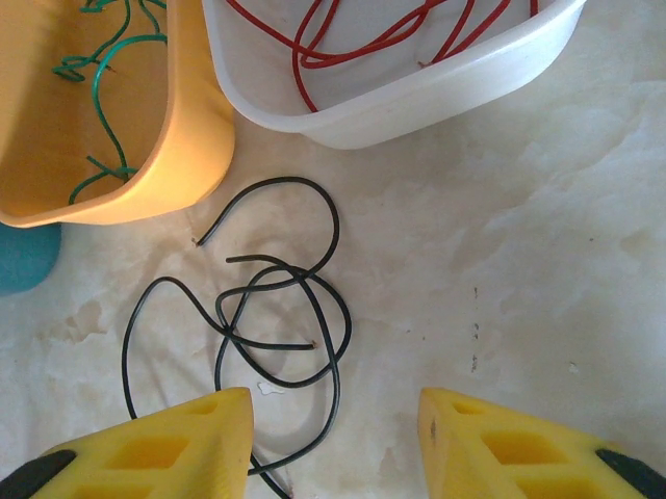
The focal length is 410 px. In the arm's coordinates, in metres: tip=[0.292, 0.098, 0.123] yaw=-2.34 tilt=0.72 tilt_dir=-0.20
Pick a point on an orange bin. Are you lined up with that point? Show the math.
Orange bin: at (52, 109)
Where the gripper would land if lowered straight down: (435, 356)
Gap right in the picture ≈ -0.259 m
Gap up in the picture ≈ 0.165 m
Picture right, in the arm's axes = (cos(yaw), sin(yaw)) = (cos(-2.34), sin(-2.34)) = (-0.696, -0.718)
Picture up, in the arm's axes = (-sin(yaw), cos(yaw)) = (0.718, -0.696)
Move = gap right * picture right + gap up * picture up = -0.259 * (-0.696, -0.718) + 0.165 * (0.718, -0.696) = (0.299, 0.071) m
Goal = tip + move = (0.292, 0.098) + (0.299, 0.071) = (0.591, 0.169) m
Length of the move = sqrt(0.299^2 + 0.071^2) = 0.307 m
Lined up (within 0.02 m)? 0.307 >= 0.02, so no
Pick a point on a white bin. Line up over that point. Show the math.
White bin: at (378, 98)
Where the gripper would land if lowered straight down: (435, 356)
Gap right in the picture ≈ -0.004 m
Gap up in the picture ≈ 0.099 m
Picture right, in the arm's axes = (cos(yaw), sin(yaw)) = (cos(-2.34), sin(-2.34)) = (-0.696, -0.718)
Picture up, in the arm's axes = (-sin(yaw), cos(yaw)) = (0.718, -0.696)
Move = gap right * picture right + gap up * picture up = -0.004 * (-0.696, -0.718) + 0.099 * (0.718, -0.696) = (0.074, -0.066) m
Goal = tip + move = (0.292, 0.098) + (0.074, -0.066) = (0.366, 0.032) m
Length of the move = sqrt(0.074^2 + (-0.066)^2) = 0.099 m
Lined up before moving (within 0.02 m)? 0.099 >= 0.02, so no
